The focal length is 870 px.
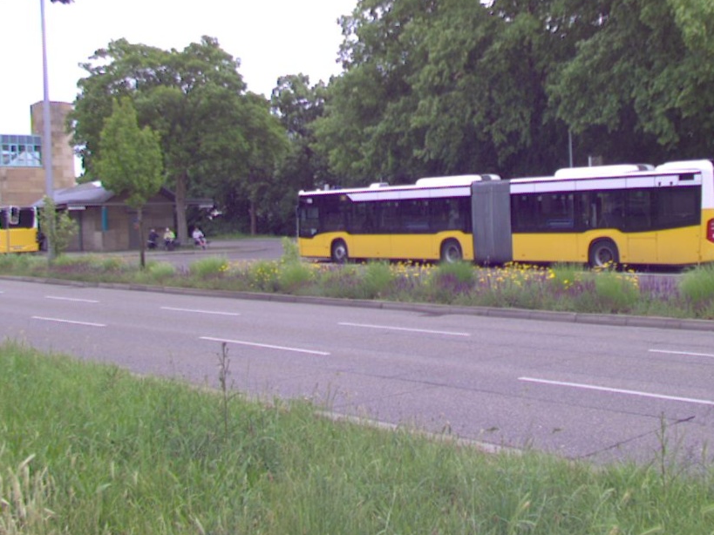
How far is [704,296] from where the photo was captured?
47.6ft

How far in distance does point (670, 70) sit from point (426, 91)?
980 cm

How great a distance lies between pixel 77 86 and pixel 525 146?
29452 mm

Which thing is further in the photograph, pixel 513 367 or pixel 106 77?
pixel 106 77

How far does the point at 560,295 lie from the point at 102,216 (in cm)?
4330

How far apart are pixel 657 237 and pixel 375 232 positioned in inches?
525

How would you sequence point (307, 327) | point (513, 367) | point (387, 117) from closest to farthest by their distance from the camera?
point (513, 367) → point (307, 327) → point (387, 117)

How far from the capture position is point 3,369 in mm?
8865

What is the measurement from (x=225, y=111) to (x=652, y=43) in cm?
3116

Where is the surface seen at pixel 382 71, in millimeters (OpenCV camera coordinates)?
(1112, -8468, 38204)

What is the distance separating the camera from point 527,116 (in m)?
31.8

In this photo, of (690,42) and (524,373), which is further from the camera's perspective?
(690,42)

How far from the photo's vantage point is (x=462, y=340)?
41.6 ft

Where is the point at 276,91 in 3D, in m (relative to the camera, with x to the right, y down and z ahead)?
(-7.11, -15.32, 77.65)

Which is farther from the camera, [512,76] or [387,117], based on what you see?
[387,117]

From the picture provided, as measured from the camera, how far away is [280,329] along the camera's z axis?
14868mm

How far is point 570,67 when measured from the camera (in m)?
28.2

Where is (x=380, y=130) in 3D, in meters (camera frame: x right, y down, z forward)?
(1.03, -5.71, 36.94)

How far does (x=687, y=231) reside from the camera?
76.4 ft

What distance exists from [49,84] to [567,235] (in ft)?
70.0

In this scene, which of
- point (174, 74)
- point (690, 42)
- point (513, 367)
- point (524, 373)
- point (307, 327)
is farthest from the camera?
point (174, 74)

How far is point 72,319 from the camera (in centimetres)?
1786

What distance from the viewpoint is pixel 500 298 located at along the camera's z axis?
677 inches
